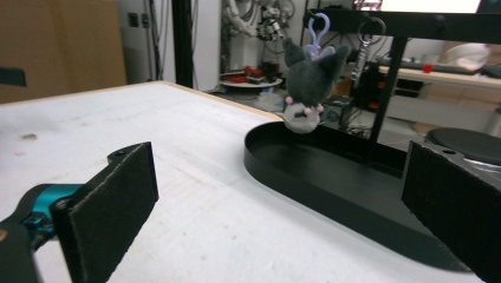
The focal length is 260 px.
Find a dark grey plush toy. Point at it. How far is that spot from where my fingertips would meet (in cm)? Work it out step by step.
Where the fingertips would meet: pixel (270, 156), depth: about 11.2 cm
Dark grey plush toy: pixel (313, 73), depth: about 32.6 cm
Ahead = object depth - fingertip depth = 32.6 - 11.2 = 21.4 cm
Right of the fingertips: about 7.1 cm
Down from the fingertips: about -9.2 cm
Distance = sqrt(ahead^2 + right^2 + down^2) = sqrt(21.4^2 + 7.1^2 + (-9.2)^2) = 24.4 cm
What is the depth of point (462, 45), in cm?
137.5
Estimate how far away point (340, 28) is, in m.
0.312
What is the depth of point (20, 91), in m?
1.531
